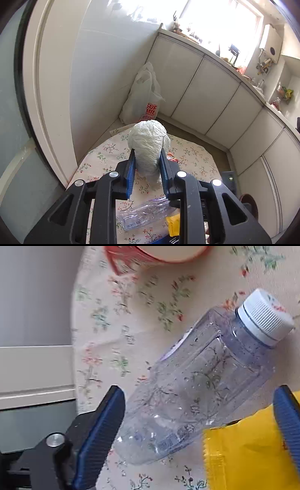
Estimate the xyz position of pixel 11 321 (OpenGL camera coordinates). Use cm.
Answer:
(-25.7, 7.1, -40.6)

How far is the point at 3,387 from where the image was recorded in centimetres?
30.2

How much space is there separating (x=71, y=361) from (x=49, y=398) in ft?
0.220

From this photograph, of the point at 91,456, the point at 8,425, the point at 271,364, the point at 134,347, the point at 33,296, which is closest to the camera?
the point at 91,456

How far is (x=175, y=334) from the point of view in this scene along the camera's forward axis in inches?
8.52

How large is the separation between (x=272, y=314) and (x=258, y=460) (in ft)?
0.244

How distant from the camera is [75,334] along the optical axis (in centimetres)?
35.5

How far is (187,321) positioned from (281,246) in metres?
0.097

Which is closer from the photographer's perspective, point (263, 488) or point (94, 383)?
point (263, 488)

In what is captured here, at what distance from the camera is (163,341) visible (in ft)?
0.750

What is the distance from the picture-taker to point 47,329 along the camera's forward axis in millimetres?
458

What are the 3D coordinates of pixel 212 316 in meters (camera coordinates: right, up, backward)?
(0.047, 0.039, -0.185)

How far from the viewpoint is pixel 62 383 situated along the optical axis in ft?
1.197

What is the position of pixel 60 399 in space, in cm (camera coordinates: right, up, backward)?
(-13.4, -5.0, -36.3)

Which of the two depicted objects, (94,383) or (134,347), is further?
(94,383)

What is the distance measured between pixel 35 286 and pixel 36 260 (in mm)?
51

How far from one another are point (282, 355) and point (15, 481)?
0.536ft

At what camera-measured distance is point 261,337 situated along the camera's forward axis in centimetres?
12.0

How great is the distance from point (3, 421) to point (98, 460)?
0.293 metres

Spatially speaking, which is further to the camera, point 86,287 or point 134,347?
point 86,287

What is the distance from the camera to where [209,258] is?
18.3 cm

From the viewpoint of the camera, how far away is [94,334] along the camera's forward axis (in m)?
0.317

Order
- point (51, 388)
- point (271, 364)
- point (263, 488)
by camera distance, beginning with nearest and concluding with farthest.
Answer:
1. point (263, 488)
2. point (271, 364)
3. point (51, 388)
